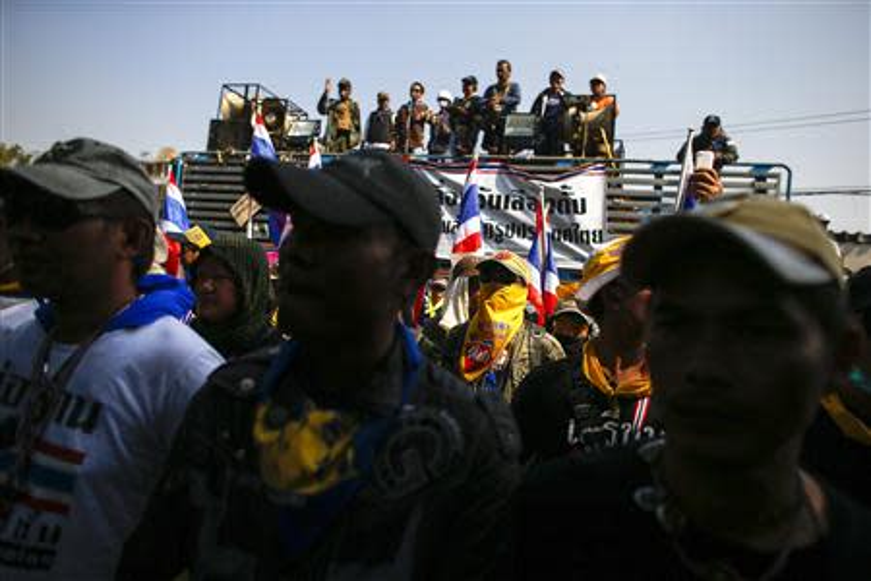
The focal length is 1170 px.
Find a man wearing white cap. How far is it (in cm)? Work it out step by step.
Location: (593, 374)
Edges: (564, 454), (628, 237)
Span in the image = sqrt((628 - 564)**2 + (454 - 237)**2) = 226 px
Physical span ~ 45.4 cm
Depth = focal length * physical span / span in the image = 1170 * 45.4 / 226 = 235.0 cm
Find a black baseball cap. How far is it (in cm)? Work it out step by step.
Location: (353, 192)
Edges: (246, 175), (438, 208)
Span in the image = sqrt((438 - 246)**2 + (208 - 175)**2) = 195 px
Physical span ~ 27.2 cm
Depth = focal length * physical span / span in the image = 1170 * 27.2 / 195 = 163.2 cm
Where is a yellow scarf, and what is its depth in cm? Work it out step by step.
Location: (306, 450)
Edges: (260, 454), (353, 446)
Span in the image = sqrt((353 - 260)**2 + (454 - 446)**2) = 93 px
Physical span ~ 12.4 cm
Depth = focal length * physical span / span in the image = 1170 * 12.4 / 93 = 156.0 cm
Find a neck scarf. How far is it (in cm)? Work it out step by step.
Location: (318, 448)
Edges: (283, 543), (397, 326)
Span in the image = sqrt((397 - 283)**2 + (543 - 326)**2) = 245 px
Physical span ~ 32.5 cm
Depth = focal length * physical span / span in the image = 1170 * 32.5 / 245 = 155.2 cm
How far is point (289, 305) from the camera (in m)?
1.647
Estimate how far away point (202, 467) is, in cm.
161.5
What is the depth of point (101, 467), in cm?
178.9
